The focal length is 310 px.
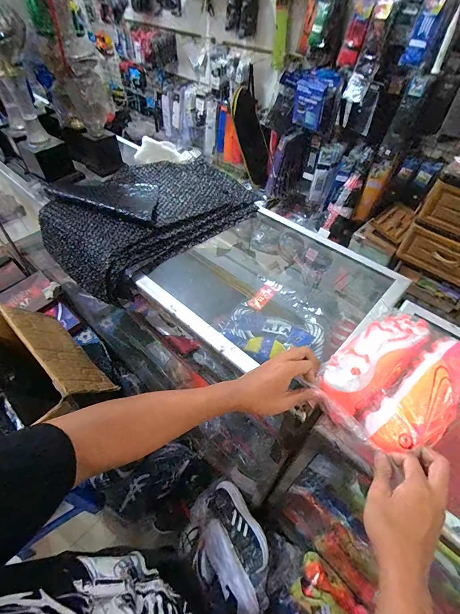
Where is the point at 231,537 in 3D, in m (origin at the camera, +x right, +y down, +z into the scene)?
(0.005, 0.762, 1.013)

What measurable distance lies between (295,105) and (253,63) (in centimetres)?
52.2

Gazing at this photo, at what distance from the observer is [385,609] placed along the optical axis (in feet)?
1.031

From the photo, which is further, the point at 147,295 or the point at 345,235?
the point at 345,235

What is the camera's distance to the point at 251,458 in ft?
3.820

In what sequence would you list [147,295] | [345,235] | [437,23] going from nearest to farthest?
[147,295], [437,23], [345,235]

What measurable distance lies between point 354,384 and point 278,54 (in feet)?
7.921

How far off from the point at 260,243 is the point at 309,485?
1.662 m

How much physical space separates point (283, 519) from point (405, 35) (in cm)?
210.6

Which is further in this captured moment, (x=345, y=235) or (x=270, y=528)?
(x=345, y=235)

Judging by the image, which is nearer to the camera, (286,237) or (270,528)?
(270,528)

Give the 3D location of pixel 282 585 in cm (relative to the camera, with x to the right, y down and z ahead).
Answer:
(16.9, 90.2, 99.2)

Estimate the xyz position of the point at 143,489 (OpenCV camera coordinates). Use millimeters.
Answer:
(-332, 698, 1171)

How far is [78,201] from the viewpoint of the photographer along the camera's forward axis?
30.05 inches

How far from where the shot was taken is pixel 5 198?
2.307 meters

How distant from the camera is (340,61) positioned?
63.38 inches

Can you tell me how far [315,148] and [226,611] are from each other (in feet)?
7.568

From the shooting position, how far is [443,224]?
4.586 feet

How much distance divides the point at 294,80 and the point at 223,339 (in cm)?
188.2

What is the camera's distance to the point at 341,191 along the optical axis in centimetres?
183.6

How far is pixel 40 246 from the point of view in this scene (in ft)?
6.660

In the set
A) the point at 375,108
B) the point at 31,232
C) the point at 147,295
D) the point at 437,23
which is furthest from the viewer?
the point at 31,232

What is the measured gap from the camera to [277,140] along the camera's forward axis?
6.701 ft
